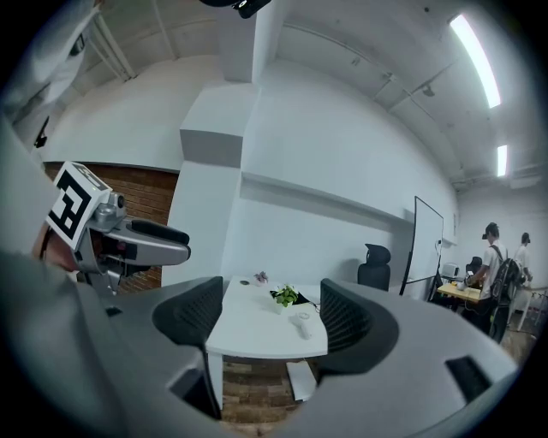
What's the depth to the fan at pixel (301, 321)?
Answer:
The fan at pixel (301, 321) has a depth from the camera of 441 millimetres.
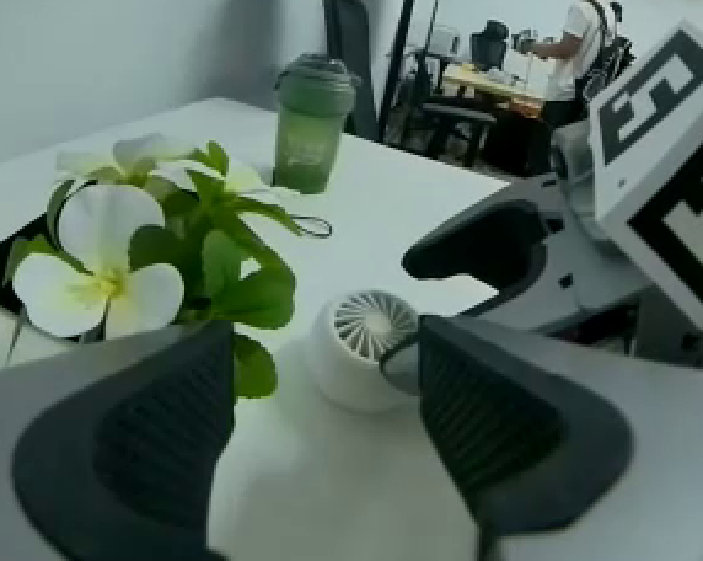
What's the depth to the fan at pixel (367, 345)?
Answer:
The fan at pixel (367, 345) has a depth from the camera of 217 millimetres.
